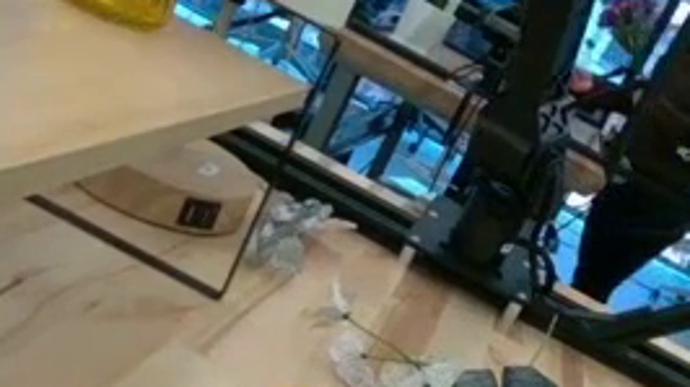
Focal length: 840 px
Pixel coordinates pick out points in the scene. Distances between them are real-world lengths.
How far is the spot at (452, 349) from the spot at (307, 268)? 12.4 centimeters
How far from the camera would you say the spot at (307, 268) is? It's roughly 63.3 centimeters from the lens.
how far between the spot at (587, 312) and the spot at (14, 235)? Around 48.7 centimeters, point to point.
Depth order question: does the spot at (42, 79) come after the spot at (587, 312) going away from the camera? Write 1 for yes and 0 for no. 0
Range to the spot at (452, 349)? Somewhere near 60.9 centimeters.
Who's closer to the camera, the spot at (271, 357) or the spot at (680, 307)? The spot at (271, 357) is in front.
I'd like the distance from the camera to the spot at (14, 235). Approximately 50.0 centimeters.
